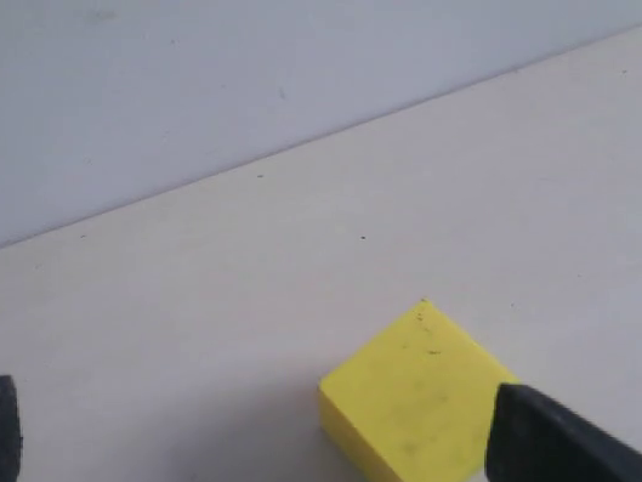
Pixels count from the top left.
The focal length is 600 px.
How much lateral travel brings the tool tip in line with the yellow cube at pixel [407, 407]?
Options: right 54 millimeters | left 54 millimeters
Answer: right 54 millimeters
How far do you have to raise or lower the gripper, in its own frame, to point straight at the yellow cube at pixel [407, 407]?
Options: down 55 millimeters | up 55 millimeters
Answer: down 55 millimeters
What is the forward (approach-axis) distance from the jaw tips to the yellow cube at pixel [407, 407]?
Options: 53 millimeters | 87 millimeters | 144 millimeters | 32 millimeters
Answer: 87 millimeters
